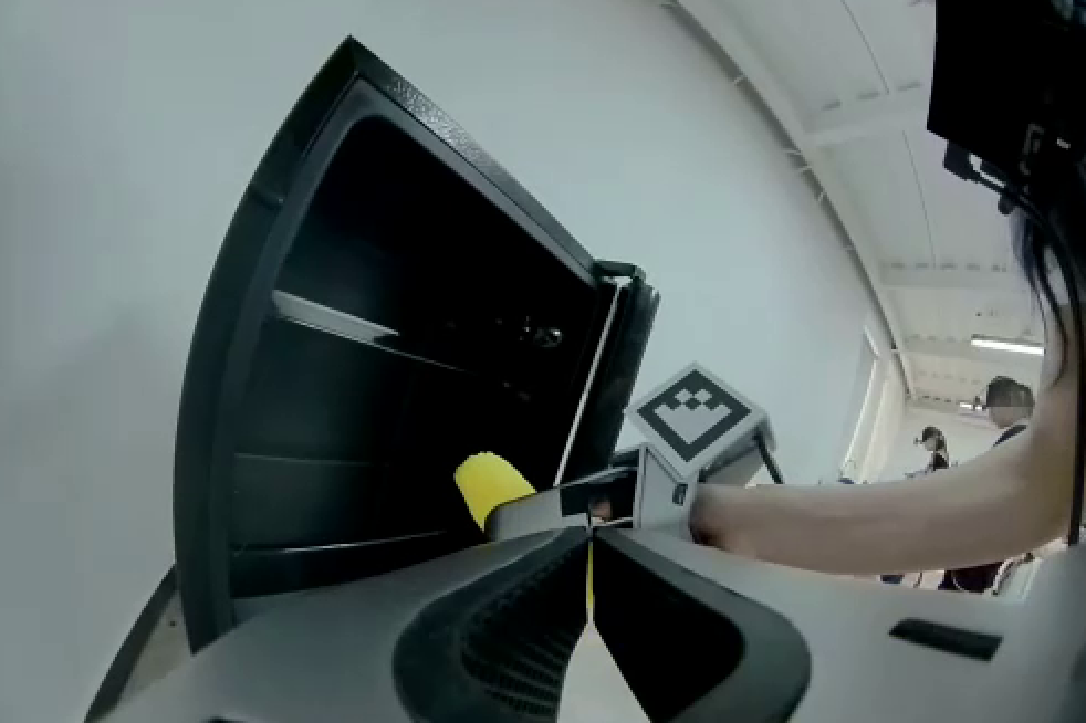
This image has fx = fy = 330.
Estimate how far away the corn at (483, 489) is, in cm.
26.0
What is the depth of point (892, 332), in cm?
313.5
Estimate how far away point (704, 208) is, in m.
1.41
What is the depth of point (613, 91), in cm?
110.0
